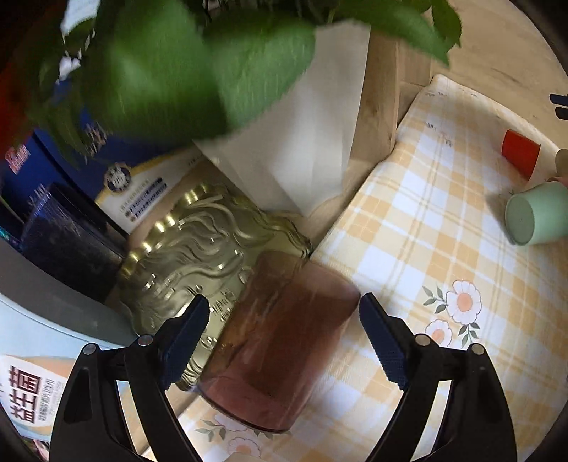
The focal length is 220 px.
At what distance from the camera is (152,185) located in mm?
289

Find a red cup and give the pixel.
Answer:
[520,153]

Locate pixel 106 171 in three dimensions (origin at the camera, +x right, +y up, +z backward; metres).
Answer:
(-0.242, 0.088, -0.217)

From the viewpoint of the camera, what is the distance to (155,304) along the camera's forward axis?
0.763 ft

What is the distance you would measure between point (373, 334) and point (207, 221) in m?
0.252

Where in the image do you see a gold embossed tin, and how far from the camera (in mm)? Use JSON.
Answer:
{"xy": [199, 249], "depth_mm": 265}

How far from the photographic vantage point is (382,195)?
214mm

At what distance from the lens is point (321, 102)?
10.6 cm

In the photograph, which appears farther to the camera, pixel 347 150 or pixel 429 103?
pixel 429 103

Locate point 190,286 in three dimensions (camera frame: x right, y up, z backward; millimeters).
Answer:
(-109, -61, -237)

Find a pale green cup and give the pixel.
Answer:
[536,219]

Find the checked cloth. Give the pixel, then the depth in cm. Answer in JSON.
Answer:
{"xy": [444, 249], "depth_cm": 16.6}

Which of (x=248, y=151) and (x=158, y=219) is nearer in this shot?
(x=248, y=151)

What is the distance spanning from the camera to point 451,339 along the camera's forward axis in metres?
0.122

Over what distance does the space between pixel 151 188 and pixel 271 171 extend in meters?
0.238

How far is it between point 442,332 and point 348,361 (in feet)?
0.271

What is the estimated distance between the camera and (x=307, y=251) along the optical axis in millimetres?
223

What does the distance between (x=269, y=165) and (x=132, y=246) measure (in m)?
0.271

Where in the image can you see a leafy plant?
(178,71)

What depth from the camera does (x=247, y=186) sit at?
0.633ft

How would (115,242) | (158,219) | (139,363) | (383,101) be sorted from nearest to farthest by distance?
(139,363) < (383,101) < (115,242) < (158,219)

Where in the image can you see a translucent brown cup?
(280, 341)

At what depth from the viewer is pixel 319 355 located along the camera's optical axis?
0.141m
